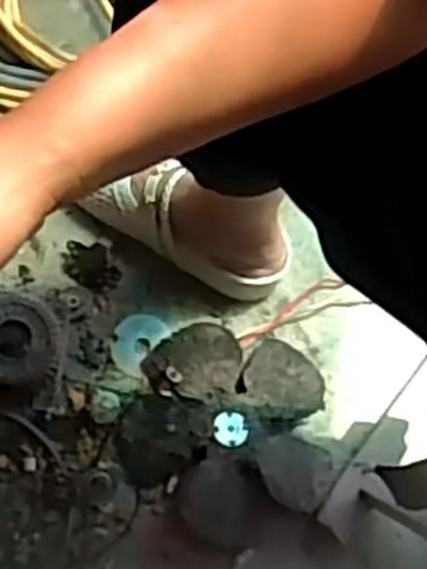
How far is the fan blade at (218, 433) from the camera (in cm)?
84.0
